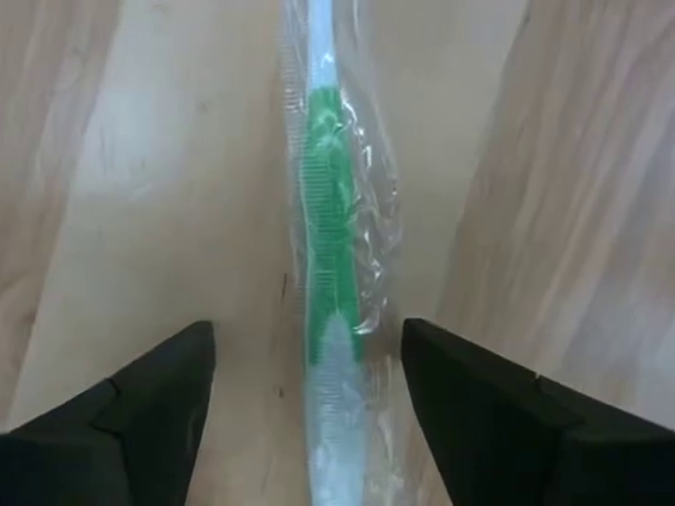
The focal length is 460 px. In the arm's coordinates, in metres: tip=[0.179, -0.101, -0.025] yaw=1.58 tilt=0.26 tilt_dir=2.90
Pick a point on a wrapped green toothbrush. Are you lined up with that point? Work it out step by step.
Wrapped green toothbrush: at (331, 267)
Spot straight below the gripper: (312, 336)
Error right in the picture: about 0.002 m
Error up in the picture: about 0.018 m
Picture right, in the arm's axes = (cos(yaw), sin(yaw)) = (cos(1.58), sin(1.58)) = (-0.009, 1.000)
Picture up, in the arm's axes = (-sin(yaw), cos(yaw)) = (-1.000, -0.009)
Move = error right * picture right + error up * picture up = 0.002 * (-0.009, 1.000) + 0.018 * (-1.000, -0.009) = (-0.018, 0.002) m
Goal = tip + move = (0.179, -0.101) + (-0.018, 0.002) = (0.161, -0.099) m
Length of the move = sqrt((-0.018)^2 + 0.002^2) = 0.018 m
Lined up (within 0.02 m)? 0.018 < 0.02, so yes
